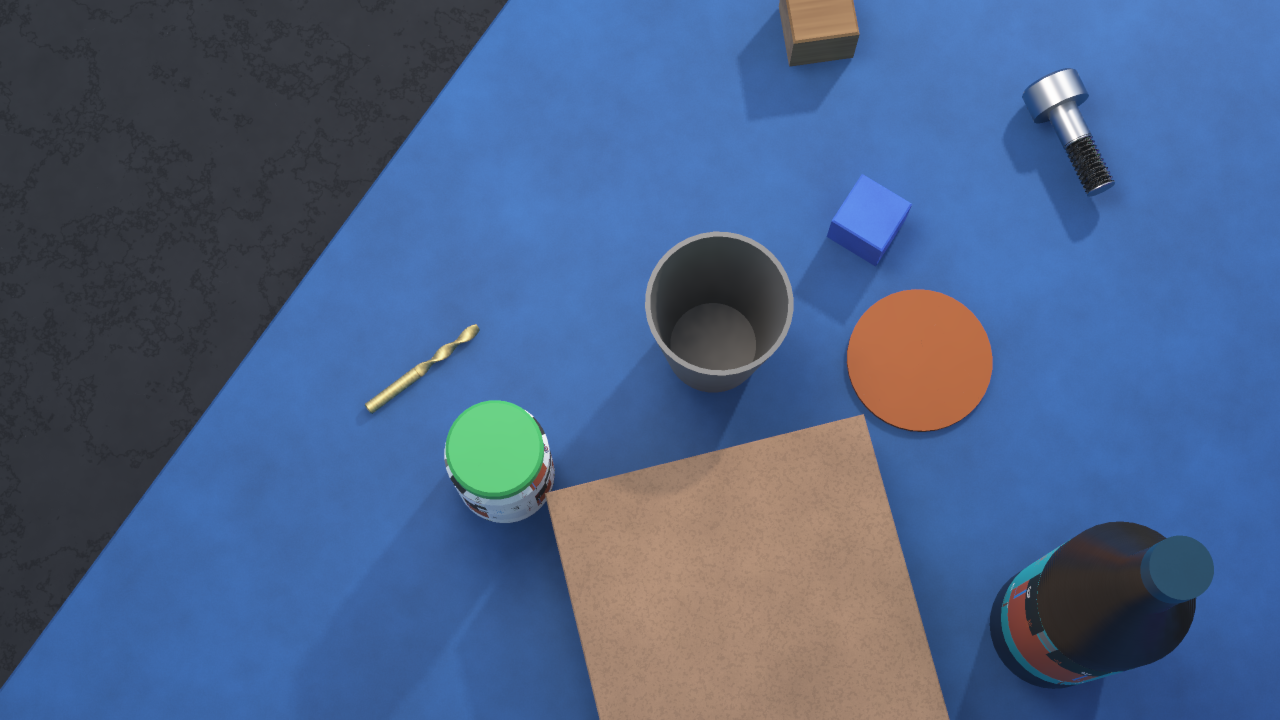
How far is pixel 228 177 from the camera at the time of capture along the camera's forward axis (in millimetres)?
2231

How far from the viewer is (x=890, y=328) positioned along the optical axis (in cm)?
124.9

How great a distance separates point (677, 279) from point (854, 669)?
0.832ft

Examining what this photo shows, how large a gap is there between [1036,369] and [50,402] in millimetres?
1291

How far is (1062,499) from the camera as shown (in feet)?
4.031

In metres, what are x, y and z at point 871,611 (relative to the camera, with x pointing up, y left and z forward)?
(-0.146, -0.135, 1.150)

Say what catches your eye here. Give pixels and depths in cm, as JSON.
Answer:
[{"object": "block", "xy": [868, 220], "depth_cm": 123.1}, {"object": "bottle", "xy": [1099, 605], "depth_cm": 99.4}]

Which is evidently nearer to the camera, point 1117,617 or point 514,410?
point 1117,617

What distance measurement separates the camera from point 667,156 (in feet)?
4.196

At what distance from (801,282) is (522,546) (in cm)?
24.3

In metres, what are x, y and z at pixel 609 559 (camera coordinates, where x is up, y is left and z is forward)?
(-0.117, 0.018, 1.158)

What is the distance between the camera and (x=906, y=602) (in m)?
1.152

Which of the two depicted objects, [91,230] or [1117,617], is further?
[91,230]

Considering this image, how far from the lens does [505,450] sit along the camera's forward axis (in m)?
1.137

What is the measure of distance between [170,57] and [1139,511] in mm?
1409

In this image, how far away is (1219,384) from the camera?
1.244 m

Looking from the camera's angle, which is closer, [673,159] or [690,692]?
[690,692]

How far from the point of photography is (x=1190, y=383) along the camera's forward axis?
124.5cm
